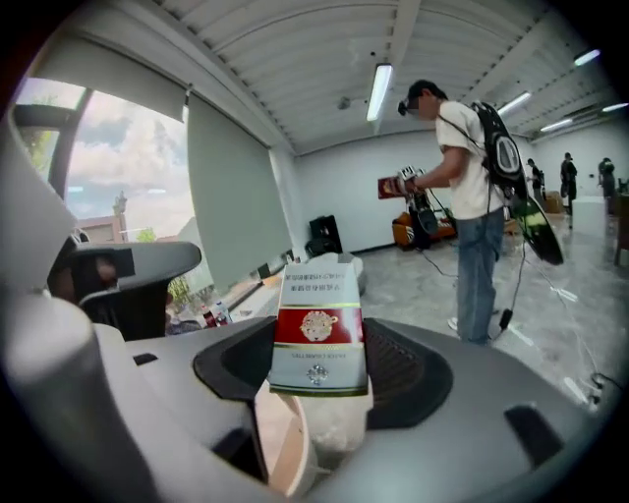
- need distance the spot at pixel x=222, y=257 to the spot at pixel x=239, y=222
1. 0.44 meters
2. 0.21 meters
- 1
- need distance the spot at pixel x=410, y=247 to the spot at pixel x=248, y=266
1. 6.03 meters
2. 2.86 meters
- 2
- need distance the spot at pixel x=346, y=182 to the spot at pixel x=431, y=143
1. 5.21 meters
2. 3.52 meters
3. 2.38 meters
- 3
